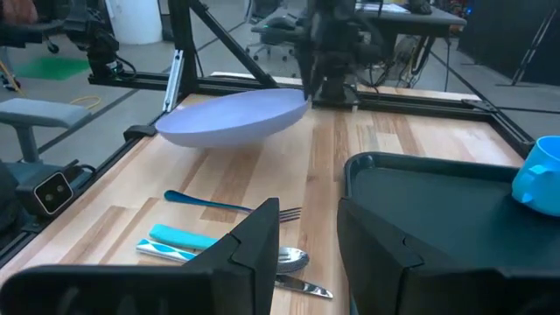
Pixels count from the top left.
(1) If you measured from the camera, how much farther would the surface at (101, 102) be than the surface at (440, 195)? [m] Leave out the unit.
Solution: 2.135
